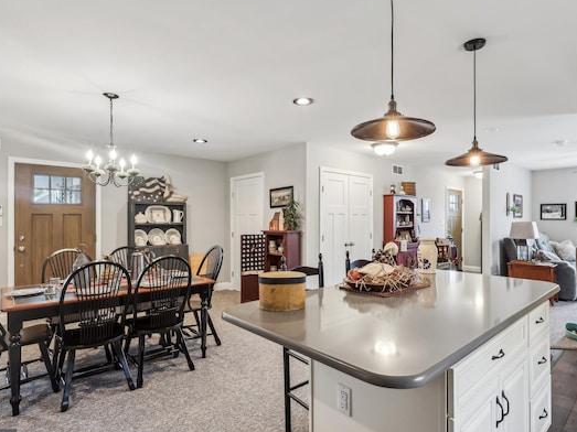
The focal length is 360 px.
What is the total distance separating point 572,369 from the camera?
3.08 meters

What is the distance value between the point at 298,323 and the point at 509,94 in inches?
121

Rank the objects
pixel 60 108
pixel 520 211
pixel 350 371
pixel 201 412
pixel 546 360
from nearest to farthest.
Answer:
1. pixel 350 371
2. pixel 546 360
3. pixel 201 412
4. pixel 60 108
5. pixel 520 211

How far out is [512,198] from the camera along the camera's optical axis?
7.15 meters

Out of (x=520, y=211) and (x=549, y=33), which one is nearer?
(x=549, y=33)

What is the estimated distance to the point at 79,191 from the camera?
17.1ft

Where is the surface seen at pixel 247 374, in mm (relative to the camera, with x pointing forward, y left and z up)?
(3004, 342, -1330)

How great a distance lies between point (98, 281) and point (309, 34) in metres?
2.41

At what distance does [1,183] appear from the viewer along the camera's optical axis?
4.61 m

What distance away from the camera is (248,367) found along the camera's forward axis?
3.14 m

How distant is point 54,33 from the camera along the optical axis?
2.21 metres

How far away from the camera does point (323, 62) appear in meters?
2.60

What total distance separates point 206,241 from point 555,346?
5214 mm

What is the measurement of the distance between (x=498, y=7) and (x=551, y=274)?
16.5 feet

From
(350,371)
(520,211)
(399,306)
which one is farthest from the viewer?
(520,211)

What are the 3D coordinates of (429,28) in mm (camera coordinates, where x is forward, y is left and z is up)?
(2122, -838, 1115)

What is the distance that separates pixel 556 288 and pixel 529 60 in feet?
5.25

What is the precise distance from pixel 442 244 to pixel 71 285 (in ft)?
22.0

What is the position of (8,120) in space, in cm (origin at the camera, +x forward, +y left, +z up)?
(408, 315, 107)

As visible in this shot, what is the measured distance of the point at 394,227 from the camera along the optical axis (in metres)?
6.41

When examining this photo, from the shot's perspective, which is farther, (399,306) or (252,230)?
(252,230)

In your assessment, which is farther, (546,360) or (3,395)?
(3,395)

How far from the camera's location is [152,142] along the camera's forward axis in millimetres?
5205
